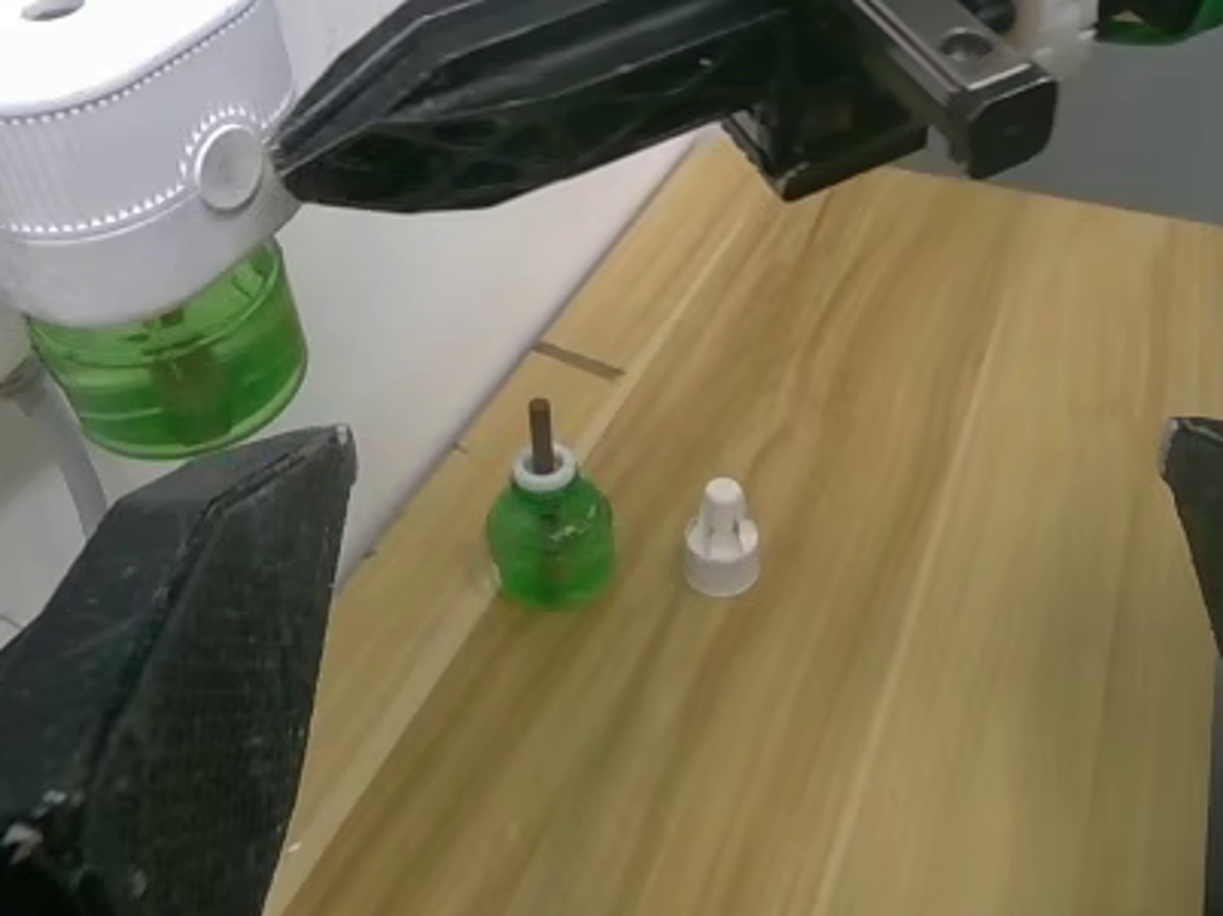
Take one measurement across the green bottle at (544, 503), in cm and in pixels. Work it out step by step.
Physical size ≈ 3.7 cm
Edges: (497, 503), (606, 503)
Size in pixels = 606 − 497 = 109 px
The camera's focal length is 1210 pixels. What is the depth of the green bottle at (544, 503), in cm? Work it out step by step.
Distance = focal length × physical size / size in pixels = 1210 × 3.7 / 109 = 41.1 cm
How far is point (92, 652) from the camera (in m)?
0.07
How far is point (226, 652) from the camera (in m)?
0.07
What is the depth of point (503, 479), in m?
0.48
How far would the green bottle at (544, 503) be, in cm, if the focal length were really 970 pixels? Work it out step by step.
Distance = focal length × physical size / size in pixels = 970 × 3.7 / 109 = 32.9 cm
